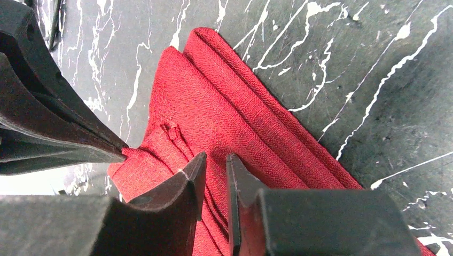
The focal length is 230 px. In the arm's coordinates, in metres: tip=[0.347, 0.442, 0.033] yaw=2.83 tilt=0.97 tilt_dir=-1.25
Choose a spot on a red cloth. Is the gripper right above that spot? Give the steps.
Red cloth: pixel (217, 114)
Spot straight below the gripper: (219, 156)
Gap right in the picture ≈ 0.001 m
Gap up in the picture ≈ 0.028 m
Picture right, in the arm's axes = (cos(yaw), sin(yaw)) = (cos(2.83), sin(2.83)) = (-0.952, 0.307)
Picture up, in the arm's axes = (-sin(yaw), cos(yaw)) = (-0.307, -0.952)
Move = gap right × picture right + gap up × picture up = 0.001 × (-0.952, 0.307) + 0.028 × (-0.307, -0.952) = (-0.010, -0.026) m
New position = tip + move = (0.347, 0.442) + (-0.010, -0.026) = (0.337, 0.416) m
Distance to move = √((-0.010)² + (-0.026)²) = 0.028 m
Lined up (within 0.02 m)? 0.028 ≥ 0.02, so no
